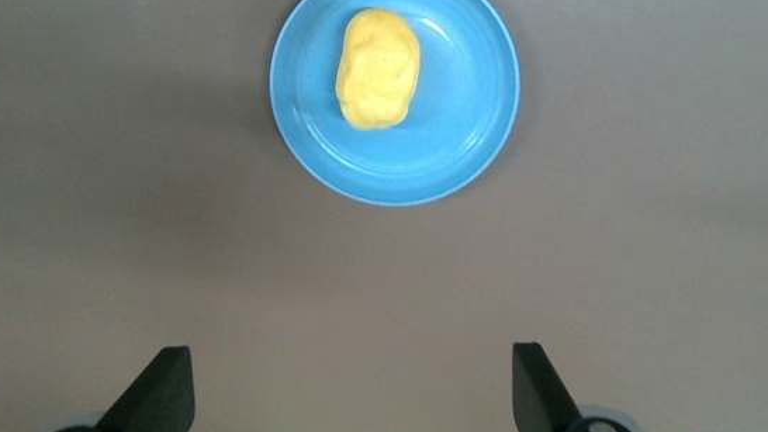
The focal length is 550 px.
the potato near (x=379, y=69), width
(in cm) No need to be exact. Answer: I'd estimate 6 cm.
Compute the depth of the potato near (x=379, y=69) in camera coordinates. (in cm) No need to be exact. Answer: Depth: 41 cm.
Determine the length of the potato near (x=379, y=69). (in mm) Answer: I'd guess 91 mm.
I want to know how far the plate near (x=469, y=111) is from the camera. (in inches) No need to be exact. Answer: It's 18 in away.
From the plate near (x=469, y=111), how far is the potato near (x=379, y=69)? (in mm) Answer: Straight line: 92 mm.
